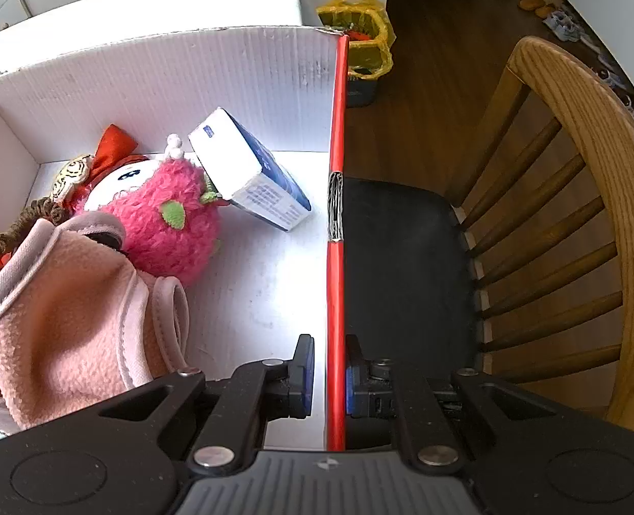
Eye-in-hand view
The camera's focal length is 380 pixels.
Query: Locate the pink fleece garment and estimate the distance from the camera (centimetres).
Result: [71, 326], 11.5cm
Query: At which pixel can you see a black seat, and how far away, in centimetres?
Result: [409, 269], 58.5cm
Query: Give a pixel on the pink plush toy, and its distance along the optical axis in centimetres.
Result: [162, 224], 17.3cm
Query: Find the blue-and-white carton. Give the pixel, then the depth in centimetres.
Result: [254, 183], 18.2cm
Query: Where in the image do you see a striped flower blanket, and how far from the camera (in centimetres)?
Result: This photo doesn't show any striped flower blanket.
